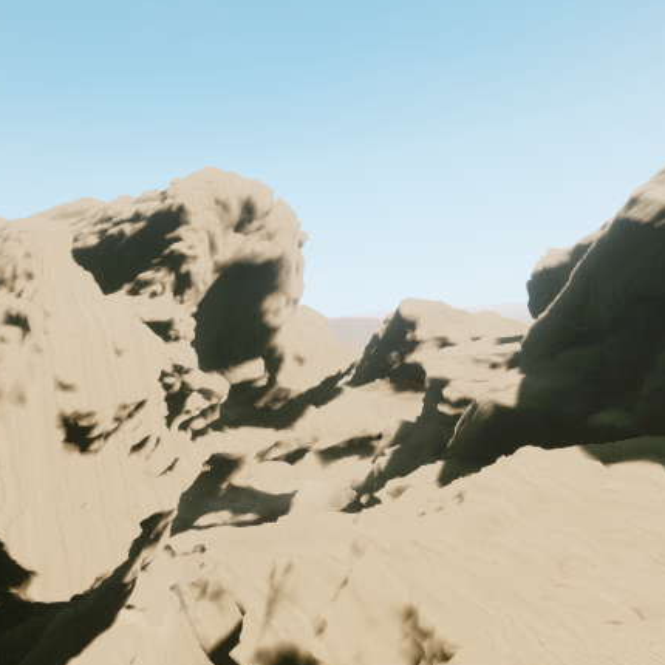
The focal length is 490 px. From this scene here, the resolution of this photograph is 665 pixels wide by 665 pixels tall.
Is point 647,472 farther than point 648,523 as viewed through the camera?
Yes

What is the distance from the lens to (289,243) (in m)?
72.0

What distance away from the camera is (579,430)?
42264 mm

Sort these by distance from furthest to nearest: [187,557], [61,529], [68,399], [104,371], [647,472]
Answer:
1. [187,557]
2. [104,371]
3. [68,399]
4. [61,529]
5. [647,472]

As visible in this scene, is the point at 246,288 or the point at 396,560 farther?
the point at 246,288

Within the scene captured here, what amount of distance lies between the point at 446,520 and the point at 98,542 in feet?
83.4

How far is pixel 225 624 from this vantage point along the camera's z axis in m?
32.5

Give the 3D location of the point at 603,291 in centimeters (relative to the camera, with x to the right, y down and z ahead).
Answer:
(2431, -403, 4617)

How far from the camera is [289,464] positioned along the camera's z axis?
76.8m

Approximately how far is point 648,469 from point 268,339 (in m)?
55.5

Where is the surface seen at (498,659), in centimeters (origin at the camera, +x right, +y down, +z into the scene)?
(655, 1289, 2231)

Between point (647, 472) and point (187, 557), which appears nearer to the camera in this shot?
point (647, 472)

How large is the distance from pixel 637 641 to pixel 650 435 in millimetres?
19363

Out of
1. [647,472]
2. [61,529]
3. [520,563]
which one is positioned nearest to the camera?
[520,563]

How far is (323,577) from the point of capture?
1128 inches

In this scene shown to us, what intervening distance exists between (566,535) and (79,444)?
118 feet

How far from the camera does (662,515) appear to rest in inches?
1116

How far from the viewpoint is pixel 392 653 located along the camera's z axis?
965 inches

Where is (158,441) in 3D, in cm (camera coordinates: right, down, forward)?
(-1818, 1095, 5209)

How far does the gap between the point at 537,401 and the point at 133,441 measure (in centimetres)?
3622

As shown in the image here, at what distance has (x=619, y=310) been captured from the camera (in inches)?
1783

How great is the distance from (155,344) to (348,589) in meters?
33.1

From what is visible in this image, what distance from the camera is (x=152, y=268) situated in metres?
58.5
